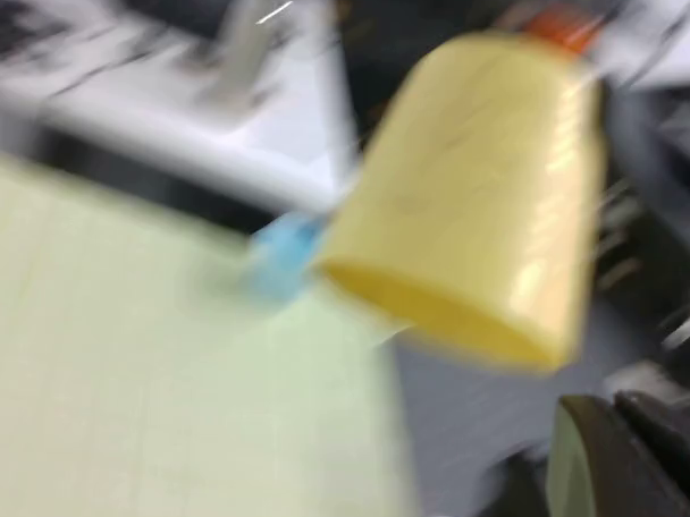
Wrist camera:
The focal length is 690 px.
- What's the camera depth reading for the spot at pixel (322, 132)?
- 1339 millimeters
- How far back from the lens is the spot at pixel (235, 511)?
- 586 millimeters
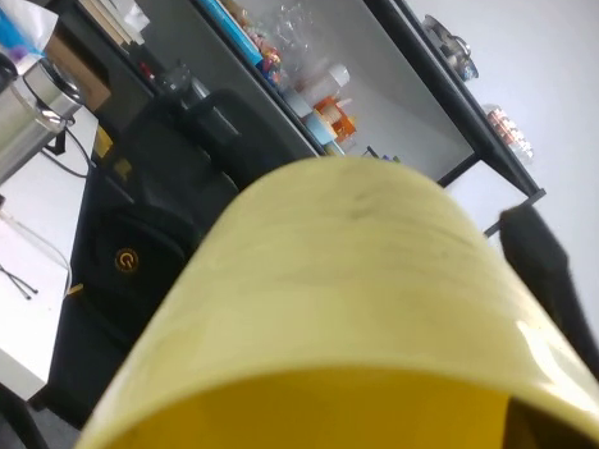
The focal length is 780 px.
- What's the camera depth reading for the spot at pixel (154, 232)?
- 2129 millimeters
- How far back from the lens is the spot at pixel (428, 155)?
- 2296 millimeters
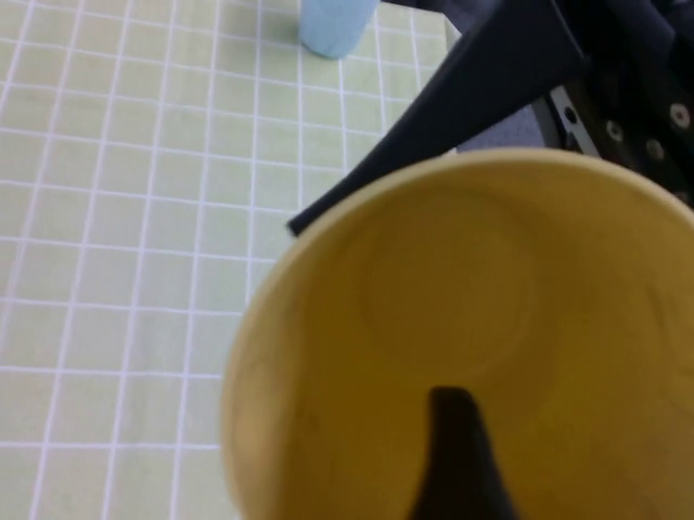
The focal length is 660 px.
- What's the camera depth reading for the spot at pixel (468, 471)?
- 82 millimeters
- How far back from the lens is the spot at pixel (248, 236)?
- 557 millimeters
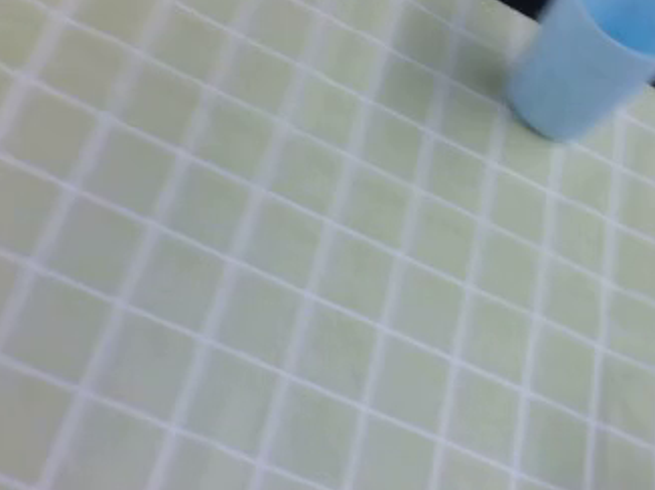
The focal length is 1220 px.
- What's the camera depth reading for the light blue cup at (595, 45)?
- 722 millimeters
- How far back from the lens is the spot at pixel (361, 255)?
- 657 millimeters
